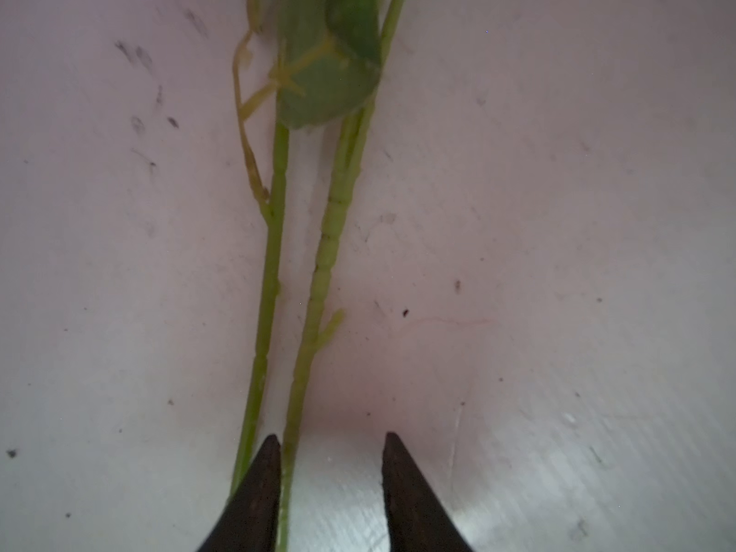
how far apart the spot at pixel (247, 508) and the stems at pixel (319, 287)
I'd say 0.058 m.
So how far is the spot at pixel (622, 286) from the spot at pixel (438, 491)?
I get 0.079 m.
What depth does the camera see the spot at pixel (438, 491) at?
It's about 0.101 m away.
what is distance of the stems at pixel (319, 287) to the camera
Roughly 0.101 m.
